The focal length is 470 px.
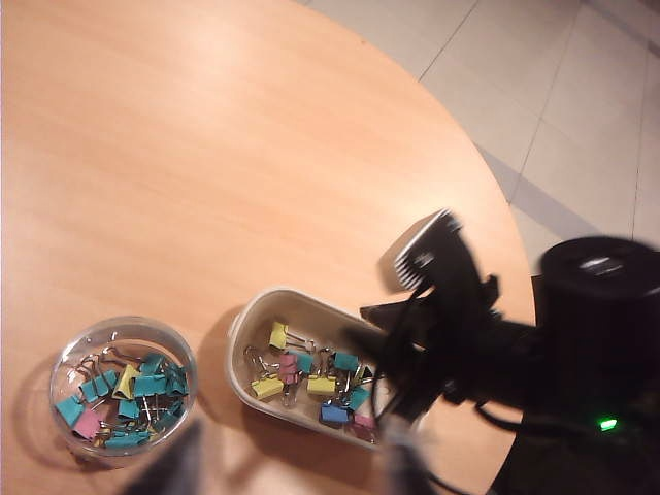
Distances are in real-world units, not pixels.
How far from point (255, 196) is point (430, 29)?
192.7 cm

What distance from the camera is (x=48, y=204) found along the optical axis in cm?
44.4

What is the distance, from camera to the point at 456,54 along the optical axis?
6.902ft

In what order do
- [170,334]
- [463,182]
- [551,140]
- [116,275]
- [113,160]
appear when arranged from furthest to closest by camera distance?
[551,140]
[463,182]
[113,160]
[116,275]
[170,334]

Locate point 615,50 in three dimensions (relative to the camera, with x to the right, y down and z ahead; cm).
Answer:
(157.9, -113.6, 268.1)

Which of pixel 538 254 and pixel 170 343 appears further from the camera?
pixel 538 254

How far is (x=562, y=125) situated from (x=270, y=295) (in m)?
2.07

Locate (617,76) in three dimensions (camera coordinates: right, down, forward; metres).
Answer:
(1.501, -0.927, 2.532)

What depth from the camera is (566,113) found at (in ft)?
7.09

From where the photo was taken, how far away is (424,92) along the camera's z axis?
0.76 meters

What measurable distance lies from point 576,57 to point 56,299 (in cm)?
275.8

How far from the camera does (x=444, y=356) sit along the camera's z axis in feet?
1.01

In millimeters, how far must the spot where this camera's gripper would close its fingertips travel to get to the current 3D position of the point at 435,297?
215

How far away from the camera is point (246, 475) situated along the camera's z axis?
15.46 inches

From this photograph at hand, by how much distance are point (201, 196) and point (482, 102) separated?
5.741 ft

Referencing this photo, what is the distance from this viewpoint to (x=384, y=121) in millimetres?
689

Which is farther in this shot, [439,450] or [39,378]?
[439,450]

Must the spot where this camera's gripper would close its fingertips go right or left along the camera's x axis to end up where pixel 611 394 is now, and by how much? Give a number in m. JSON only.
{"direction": "right", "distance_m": 0.145}

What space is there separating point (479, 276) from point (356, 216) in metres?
0.28

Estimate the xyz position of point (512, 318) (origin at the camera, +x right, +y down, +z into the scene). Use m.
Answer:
(0.216, 0.087, 0.585)

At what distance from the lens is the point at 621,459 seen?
63.5 centimetres

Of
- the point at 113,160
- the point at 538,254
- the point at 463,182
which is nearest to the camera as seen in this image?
the point at 113,160

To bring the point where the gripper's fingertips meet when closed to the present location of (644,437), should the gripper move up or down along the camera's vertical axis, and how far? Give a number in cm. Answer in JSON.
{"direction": "down", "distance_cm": 6.0}

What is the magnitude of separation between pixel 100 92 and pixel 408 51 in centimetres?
170.8

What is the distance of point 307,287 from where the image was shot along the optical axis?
1.649 feet

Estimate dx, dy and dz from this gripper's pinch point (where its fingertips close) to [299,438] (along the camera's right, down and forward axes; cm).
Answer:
(-2.6, 13.3, 32.7)

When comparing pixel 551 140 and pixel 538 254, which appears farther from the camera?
pixel 551 140
